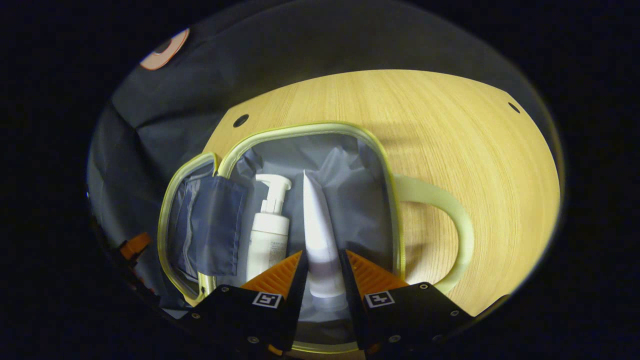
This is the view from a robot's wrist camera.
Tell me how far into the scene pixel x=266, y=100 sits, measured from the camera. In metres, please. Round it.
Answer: 0.36
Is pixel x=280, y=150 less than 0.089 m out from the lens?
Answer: No.
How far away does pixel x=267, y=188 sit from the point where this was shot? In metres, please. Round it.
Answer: 0.22
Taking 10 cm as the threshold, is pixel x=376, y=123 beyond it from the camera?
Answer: Yes.
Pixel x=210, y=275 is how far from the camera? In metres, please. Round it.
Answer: 0.14
